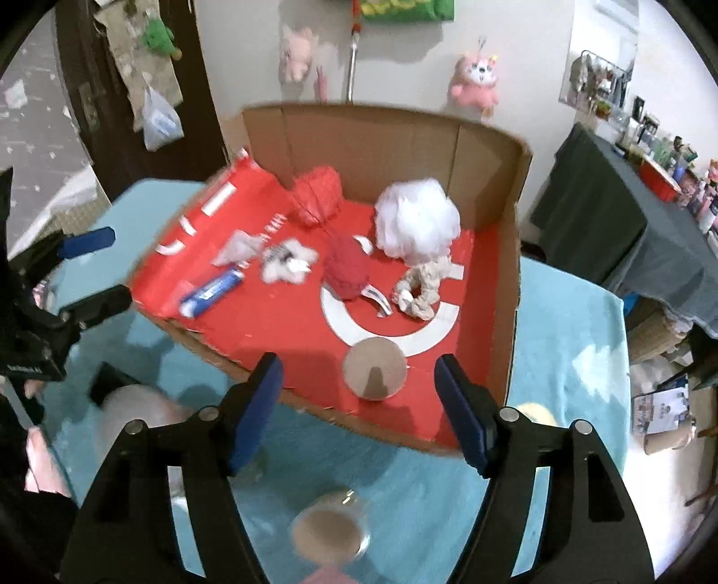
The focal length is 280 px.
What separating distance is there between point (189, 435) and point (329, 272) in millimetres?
202

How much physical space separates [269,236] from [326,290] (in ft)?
0.39

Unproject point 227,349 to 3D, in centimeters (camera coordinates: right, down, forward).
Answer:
(-11.9, 5.8, 23.1)

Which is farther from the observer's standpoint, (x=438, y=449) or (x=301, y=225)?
(x=301, y=225)

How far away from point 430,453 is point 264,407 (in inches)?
4.62

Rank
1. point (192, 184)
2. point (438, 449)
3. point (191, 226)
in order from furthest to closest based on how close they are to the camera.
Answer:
point (192, 184) > point (191, 226) > point (438, 449)

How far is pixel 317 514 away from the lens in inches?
4.05

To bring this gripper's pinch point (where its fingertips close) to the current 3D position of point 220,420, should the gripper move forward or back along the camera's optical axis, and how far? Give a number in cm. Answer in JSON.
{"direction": "back", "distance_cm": 6.1}

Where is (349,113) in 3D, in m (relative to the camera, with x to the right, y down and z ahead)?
(-0.007, -0.190, 0.262)

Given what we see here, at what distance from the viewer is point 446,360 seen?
0.10 metres

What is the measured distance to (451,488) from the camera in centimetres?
16.3

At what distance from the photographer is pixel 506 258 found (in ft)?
0.74

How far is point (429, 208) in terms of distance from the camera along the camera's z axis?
25.5 cm

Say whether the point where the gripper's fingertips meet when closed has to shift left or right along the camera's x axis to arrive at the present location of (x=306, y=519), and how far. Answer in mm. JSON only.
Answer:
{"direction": "left", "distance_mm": 26}

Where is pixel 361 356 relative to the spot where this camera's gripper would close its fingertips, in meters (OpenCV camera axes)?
(0.003, 0.022, 0.097)

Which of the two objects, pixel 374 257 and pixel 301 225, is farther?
pixel 301 225

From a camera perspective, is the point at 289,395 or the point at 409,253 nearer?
the point at 289,395

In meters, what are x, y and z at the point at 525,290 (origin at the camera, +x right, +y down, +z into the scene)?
(0.191, 0.005, 0.272)

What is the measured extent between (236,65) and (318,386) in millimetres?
1586

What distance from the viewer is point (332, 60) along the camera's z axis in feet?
2.89

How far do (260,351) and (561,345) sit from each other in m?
0.30

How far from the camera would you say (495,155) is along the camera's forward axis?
0.23 m

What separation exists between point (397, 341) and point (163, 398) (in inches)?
7.46

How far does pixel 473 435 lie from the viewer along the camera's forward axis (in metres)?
0.07

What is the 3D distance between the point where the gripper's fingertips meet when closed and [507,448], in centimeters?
8.3

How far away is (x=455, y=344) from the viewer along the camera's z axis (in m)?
0.23

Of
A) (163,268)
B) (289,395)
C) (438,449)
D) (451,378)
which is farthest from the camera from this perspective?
(163,268)
